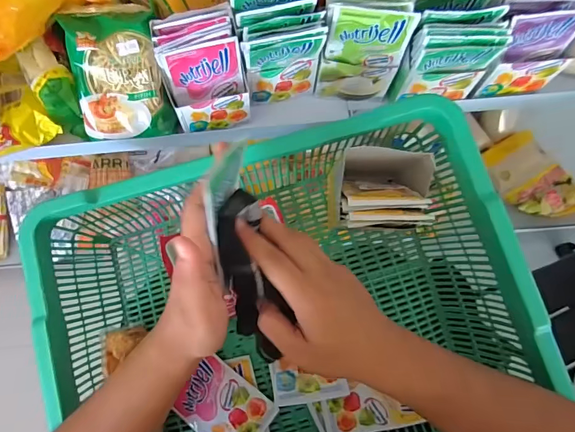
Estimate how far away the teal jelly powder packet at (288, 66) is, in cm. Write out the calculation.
Opposite edges: (241, 53), (326, 39)
Real span ≈ 9.3 cm
Span in the image = sqrt((326 - 241)^2 + (53 - 39)^2) = 86 px
Focal length ≈ 370 px
Distance = focal length * real span / span in the image = 370 * 9.3 / 86 = 40.0 cm
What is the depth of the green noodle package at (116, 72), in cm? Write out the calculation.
Opposite edges: (99, 6), (131, 138)
Real span ≈ 14.7 cm
Span in the image = sqrt((131 - 99)^2 + (138 - 6)^2) = 136 px
Distance = focal length * real span / span in the image = 370 * 14.7 / 136 = 40.0 cm
